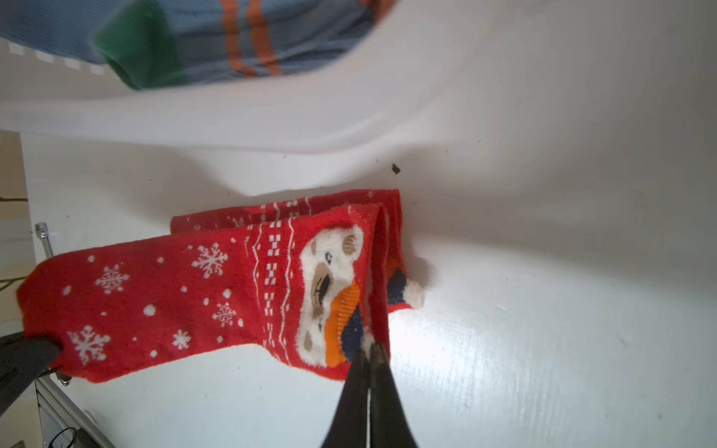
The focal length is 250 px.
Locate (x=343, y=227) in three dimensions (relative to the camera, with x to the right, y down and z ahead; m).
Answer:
(-0.008, 0.003, 0.129)

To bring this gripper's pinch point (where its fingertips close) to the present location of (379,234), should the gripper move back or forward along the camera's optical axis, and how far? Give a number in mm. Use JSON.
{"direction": "forward", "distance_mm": 29}

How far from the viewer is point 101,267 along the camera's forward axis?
17.8 centimetres

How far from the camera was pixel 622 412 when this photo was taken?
0.375 ft

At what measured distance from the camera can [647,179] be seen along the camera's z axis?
10.3cm

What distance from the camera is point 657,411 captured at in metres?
0.109

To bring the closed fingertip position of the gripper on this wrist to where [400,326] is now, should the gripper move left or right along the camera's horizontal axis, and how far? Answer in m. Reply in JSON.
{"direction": "right", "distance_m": 0.024}

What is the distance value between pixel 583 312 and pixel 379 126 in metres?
0.132

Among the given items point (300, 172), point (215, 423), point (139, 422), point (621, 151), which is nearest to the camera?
point (621, 151)

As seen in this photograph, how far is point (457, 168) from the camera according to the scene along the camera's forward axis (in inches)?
5.15

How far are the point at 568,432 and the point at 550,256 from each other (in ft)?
0.272

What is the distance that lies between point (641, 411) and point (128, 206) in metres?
0.415

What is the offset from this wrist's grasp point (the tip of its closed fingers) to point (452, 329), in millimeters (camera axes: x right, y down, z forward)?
(51, 6, 46)

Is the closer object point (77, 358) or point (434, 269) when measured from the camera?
point (434, 269)

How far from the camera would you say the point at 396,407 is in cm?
6.7

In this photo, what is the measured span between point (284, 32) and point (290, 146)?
0.195 ft

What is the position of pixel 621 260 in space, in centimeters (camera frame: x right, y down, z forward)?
(11.4, 1.6, 10.9)

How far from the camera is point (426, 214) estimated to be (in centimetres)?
14.0

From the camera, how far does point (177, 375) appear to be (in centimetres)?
26.5

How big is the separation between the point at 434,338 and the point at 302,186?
12.1cm

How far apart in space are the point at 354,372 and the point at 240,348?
0.183 m

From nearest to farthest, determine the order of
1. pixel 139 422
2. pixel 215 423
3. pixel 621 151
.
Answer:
pixel 621 151 < pixel 215 423 < pixel 139 422

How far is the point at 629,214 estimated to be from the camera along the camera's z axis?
10.6 cm

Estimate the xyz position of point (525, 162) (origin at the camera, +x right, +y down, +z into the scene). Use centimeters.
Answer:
(7.8, -2.6, 11.9)

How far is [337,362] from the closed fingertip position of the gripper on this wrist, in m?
0.035

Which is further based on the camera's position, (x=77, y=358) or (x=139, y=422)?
(x=139, y=422)

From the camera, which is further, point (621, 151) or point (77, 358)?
point (77, 358)
